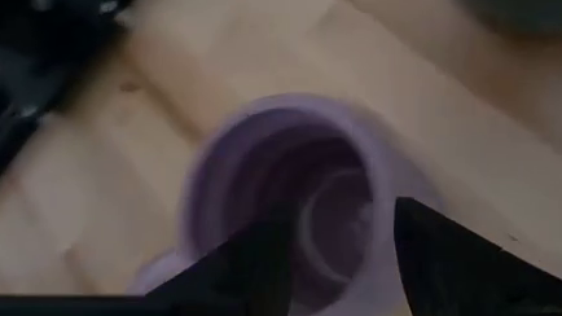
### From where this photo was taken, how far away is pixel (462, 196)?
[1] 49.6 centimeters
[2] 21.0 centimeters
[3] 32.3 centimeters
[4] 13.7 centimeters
2

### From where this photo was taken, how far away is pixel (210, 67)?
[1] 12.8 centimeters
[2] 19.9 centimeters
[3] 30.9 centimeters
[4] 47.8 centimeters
3

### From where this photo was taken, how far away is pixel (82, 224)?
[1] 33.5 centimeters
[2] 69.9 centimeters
1

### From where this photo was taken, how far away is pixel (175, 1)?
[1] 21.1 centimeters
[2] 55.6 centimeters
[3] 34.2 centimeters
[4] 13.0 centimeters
3

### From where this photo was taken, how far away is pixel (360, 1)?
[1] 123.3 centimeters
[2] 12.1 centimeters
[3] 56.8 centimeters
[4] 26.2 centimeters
4

